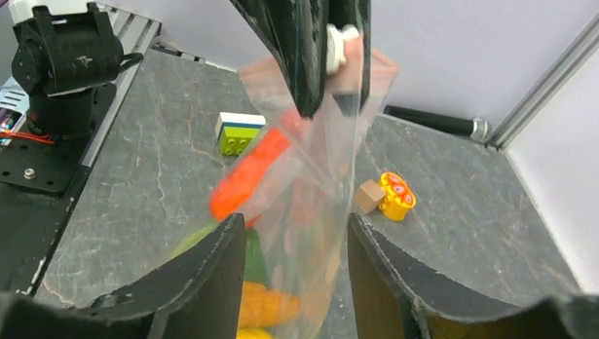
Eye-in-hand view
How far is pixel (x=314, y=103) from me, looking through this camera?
Around 13.7 cm.

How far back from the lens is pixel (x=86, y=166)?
Around 46.2 cm.

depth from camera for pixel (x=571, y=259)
Around 67.1 cm.

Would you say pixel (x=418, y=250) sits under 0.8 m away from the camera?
Yes.

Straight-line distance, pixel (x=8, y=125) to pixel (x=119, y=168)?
Around 13.0 cm.

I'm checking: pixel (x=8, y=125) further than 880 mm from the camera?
No.

